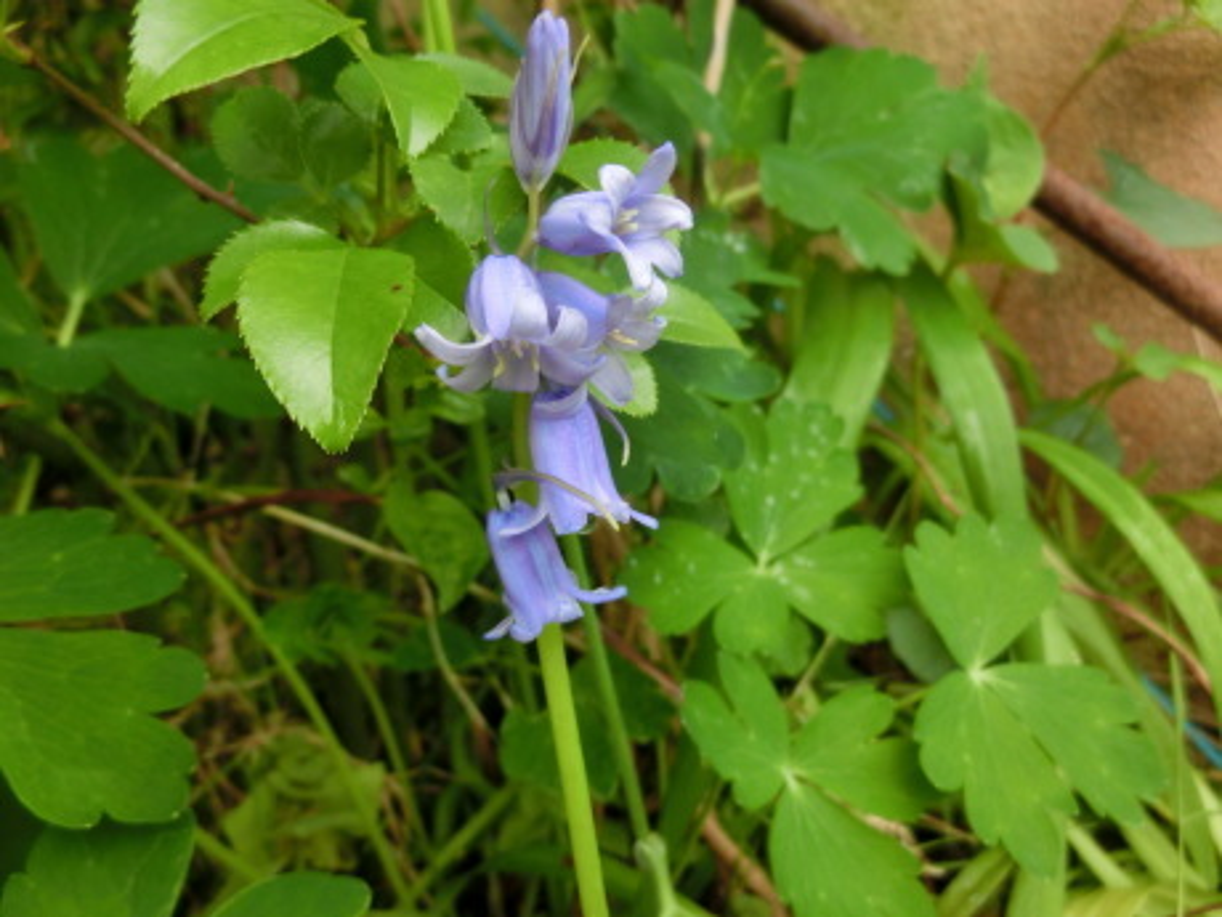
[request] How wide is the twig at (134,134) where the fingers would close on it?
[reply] Around 2 millimeters
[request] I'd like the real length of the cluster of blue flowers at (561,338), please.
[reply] Around 76 millimeters
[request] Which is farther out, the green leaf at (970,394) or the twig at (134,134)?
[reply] The green leaf
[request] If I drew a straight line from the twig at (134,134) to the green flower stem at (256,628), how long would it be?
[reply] Around 90 millimeters
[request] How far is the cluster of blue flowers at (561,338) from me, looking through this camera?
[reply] Around 220 millimeters
